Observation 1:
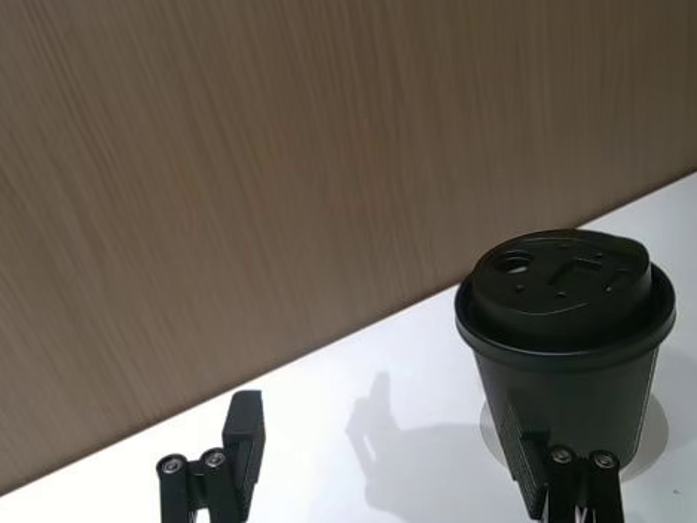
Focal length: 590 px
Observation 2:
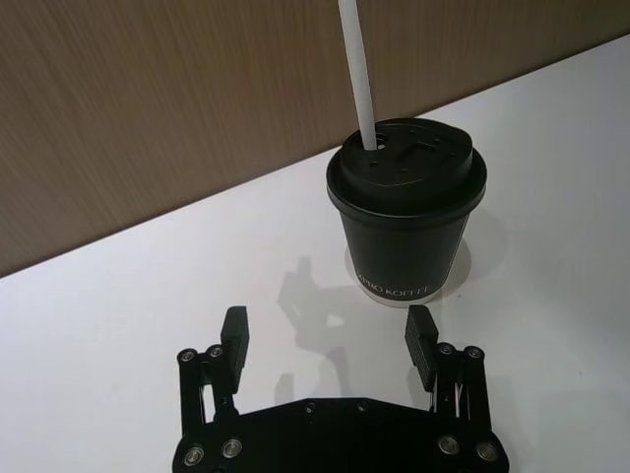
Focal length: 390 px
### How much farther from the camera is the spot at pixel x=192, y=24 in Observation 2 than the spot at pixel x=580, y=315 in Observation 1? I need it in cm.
8.2

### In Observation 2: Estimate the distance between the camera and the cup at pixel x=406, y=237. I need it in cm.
21.1

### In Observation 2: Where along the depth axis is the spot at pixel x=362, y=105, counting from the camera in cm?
20.0

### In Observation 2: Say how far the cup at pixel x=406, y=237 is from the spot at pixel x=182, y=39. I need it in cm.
23.5

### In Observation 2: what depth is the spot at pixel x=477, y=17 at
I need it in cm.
41.3

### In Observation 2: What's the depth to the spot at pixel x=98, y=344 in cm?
28.2

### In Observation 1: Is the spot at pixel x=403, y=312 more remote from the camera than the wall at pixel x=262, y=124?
yes

